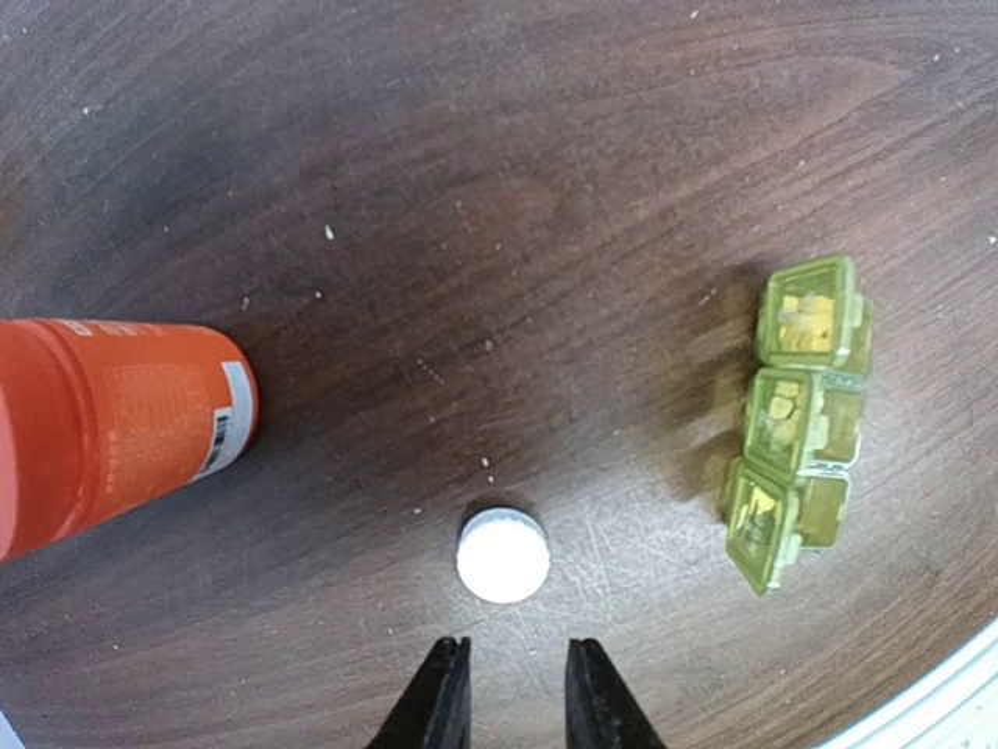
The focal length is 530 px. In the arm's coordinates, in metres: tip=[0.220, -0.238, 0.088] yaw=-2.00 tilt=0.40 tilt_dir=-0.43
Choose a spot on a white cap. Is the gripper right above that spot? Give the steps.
White cap: at (504, 557)
Spot straight below the gripper: (518, 553)
Gap right in the picture ≈ -0.005 m
Gap up in the picture ≈ -0.002 m
Picture right, in the arm's axes = (cos(yaw), sin(yaw)) = (cos(-2.00), sin(-2.00)) = (-0.416, -0.909)
Picture up, in the arm's axes = (-sin(yaw), cos(yaw)) = (0.909, -0.416)
Move = gap right * picture right + gap up * picture up = -0.005 * (-0.416, -0.909) + (-0.002) * (0.909, -0.416) = (0.000, 0.005) m
Target = tip + move = (0.220, -0.238) + (0.000, 0.005) = (0.220, -0.233) m
Length of the move = sqrt(0.000^2 + 0.005^2) = 0.005 m
Lined up (within 0.02 m)? 0.005 < 0.02, so yes
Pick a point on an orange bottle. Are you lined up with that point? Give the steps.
Orange bottle: at (122, 412)
Spot straight below the gripper: (518, 553)
Gap right in the picture ≈ -0.091 m
Gap up in the picture ≈ 0.047 m
Picture right, in the arm's axes = (cos(yaw), sin(yaw)) = (cos(-2.00), sin(-2.00)) = (-0.416, -0.909)
Picture up, in the arm's axes = (-sin(yaw), cos(yaw)) = (0.909, -0.416)
Move = gap right * picture right + gap up * picture up = -0.091 * (-0.416, -0.909) + 0.047 * (0.909, -0.416) = (0.081, 0.063) m
Target = tip + move = (0.220, -0.238) + (0.081, 0.063) = (0.301, -0.175) m
Length of the move = sqrt(0.081^2 + 0.063^2) = 0.103 m
Lined up (within 0.02 m)? 0.103 >= 0.02, so no
